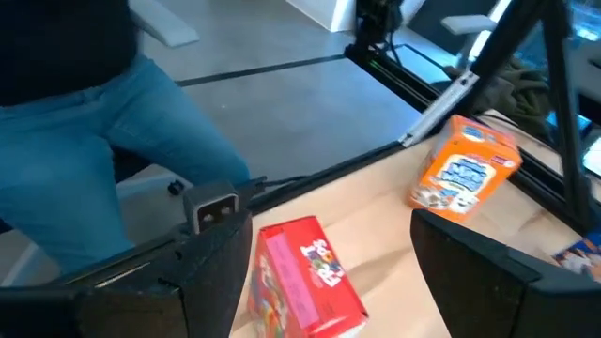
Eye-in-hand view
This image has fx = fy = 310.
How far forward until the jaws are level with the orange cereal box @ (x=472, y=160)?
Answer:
21.2cm
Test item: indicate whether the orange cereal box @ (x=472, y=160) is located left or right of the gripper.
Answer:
right
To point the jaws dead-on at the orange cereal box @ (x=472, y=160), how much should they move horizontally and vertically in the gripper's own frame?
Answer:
right 16.7cm, then down 4.9cm
